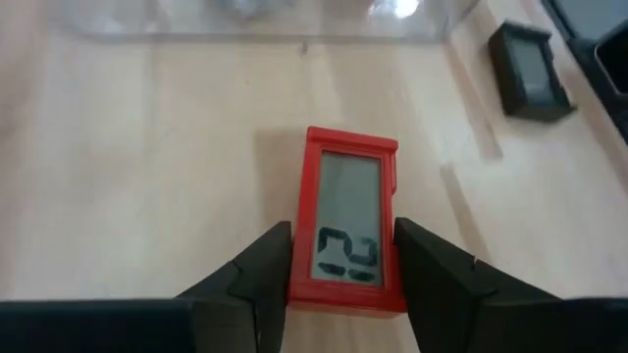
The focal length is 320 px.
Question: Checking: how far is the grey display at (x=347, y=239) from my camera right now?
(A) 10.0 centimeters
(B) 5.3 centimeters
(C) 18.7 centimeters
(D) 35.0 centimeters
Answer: A

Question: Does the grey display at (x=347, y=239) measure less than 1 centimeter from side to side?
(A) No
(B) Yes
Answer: A

